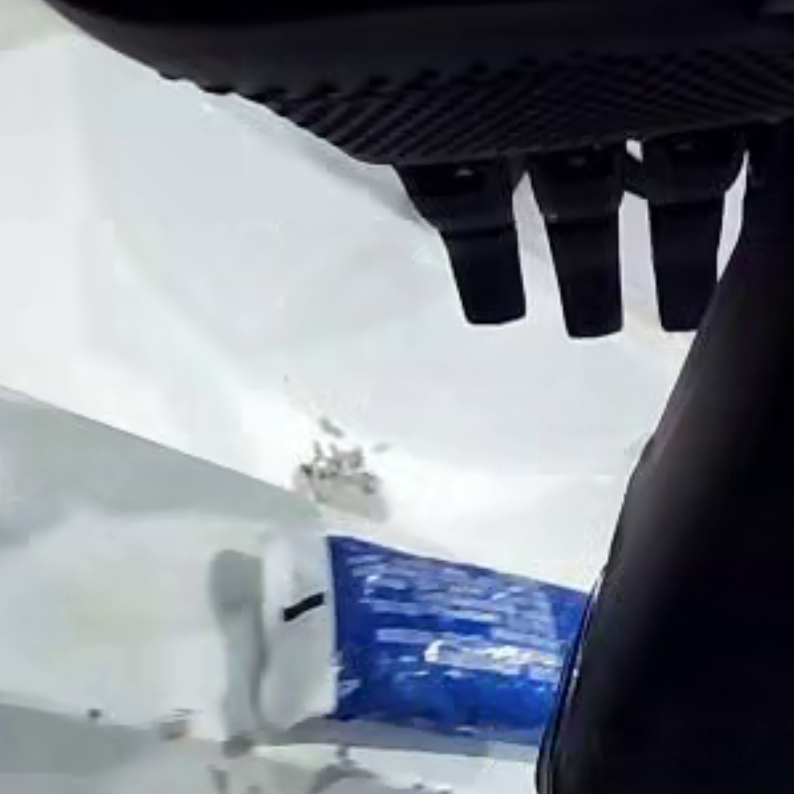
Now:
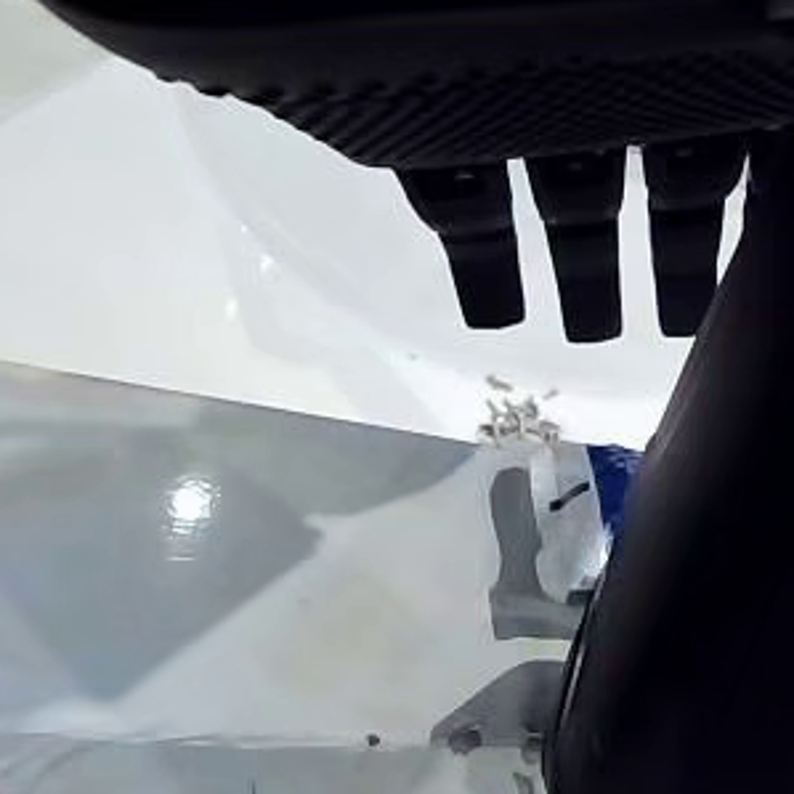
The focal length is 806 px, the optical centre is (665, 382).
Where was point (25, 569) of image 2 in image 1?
out of view
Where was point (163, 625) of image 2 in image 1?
out of view
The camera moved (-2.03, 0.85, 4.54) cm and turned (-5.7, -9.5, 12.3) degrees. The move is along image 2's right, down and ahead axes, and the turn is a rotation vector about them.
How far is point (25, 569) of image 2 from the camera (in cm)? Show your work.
In image 1: out of view, so can't triangulate
Depth ≈ 11.9 cm
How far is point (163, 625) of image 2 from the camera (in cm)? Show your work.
In image 1: out of view, so can't triangulate
Depth ≈ 12.0 cm
